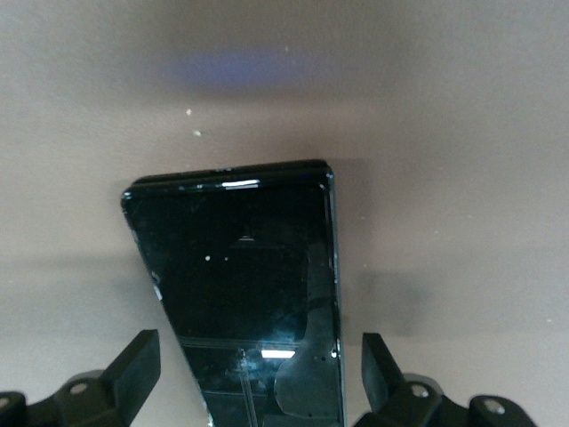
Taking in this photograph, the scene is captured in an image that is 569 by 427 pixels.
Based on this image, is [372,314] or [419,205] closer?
[419,205]

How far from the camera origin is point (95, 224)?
129 mm

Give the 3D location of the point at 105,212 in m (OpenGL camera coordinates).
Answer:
(-0.067, 0.001, -0.126)

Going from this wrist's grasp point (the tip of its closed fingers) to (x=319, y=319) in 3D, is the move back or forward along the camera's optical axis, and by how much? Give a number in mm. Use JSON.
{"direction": "back", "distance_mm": 26}

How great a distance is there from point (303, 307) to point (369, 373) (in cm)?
3.6

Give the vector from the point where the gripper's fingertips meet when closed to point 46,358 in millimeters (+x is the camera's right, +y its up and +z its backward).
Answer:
(-113, -14, -11)

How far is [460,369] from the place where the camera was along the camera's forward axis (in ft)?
0.559

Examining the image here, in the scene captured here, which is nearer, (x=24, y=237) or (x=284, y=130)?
(x=284, y=130)

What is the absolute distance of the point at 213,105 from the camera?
0.342 feet

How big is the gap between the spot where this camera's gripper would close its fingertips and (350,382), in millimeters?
55

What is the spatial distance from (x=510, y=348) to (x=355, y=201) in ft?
0.371

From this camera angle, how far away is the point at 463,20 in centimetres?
9.0

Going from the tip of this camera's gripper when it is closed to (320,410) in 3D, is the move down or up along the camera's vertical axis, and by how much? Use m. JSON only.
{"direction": "down", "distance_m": 0.038}

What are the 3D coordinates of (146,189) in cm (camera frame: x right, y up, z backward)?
(-4.6, 0.8, -11.3)

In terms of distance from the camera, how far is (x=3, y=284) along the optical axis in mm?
147

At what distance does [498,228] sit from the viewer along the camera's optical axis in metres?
0.125

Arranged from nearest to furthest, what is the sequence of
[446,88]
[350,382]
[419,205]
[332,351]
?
[446,88], [419,205], [332,351], [350,382]

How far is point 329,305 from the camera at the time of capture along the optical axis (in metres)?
0.134

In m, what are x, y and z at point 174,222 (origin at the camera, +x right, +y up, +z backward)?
(-0.038, -0.003, -0.117)

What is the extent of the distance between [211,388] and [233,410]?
2.0 cm

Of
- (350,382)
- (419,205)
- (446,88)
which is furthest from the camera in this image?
(350,382)

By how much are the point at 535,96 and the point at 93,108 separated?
0.133 metres

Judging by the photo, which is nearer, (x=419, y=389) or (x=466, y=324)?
(x=419, y=389)

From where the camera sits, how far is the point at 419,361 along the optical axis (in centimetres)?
16.8

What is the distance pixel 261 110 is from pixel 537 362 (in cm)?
17.6

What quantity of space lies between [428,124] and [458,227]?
0.043m

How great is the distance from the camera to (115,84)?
0.102m
